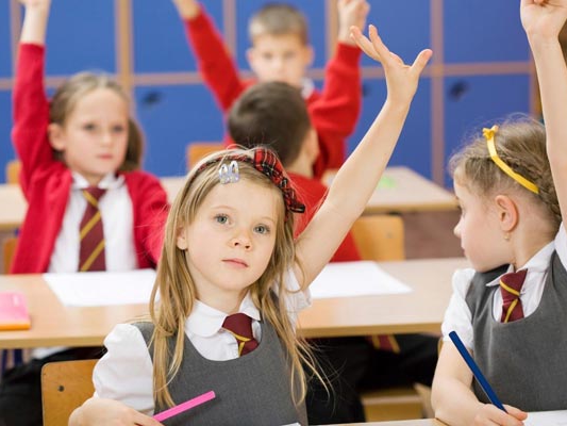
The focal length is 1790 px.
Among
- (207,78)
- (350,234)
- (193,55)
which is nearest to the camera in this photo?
(350,234)

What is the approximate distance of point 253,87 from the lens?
5.35 metres

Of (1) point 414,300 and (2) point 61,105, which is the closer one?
(1) point 414,300

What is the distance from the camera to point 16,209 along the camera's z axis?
6.22 metres

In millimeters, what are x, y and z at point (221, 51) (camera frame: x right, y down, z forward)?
(-257, -670, 7461)

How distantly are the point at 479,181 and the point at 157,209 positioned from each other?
1940 mm

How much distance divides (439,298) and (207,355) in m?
1.17

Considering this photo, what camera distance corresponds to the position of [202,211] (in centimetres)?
317

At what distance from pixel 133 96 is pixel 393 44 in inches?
63.7

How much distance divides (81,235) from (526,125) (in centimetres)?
198

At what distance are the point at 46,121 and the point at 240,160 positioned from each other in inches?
86.5

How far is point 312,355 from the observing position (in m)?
3.59

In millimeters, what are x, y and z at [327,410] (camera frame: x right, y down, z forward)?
(102, 461, 4192)

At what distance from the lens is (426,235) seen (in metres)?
10.6

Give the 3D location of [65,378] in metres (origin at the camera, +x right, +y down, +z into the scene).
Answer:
(-0.41, 0.31, 3.35)

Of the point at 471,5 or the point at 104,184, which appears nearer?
the point at 104,184

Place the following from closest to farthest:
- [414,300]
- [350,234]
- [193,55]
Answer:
[414,300], [350,234], [193,55]

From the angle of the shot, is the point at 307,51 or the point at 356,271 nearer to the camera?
the point at 356,271

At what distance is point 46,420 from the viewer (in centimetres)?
330

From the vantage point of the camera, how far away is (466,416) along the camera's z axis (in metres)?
3.02

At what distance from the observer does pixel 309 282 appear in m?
3.40

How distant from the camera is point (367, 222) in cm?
529

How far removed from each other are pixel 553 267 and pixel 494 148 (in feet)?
0.84
